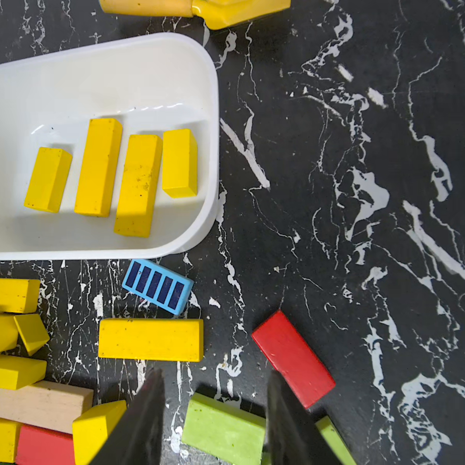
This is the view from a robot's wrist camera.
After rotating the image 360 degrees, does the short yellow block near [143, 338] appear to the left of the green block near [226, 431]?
Yes
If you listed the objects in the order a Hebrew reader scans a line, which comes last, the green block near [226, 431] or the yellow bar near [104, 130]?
The yellow bar
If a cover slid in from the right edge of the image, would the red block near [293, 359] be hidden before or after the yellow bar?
Before
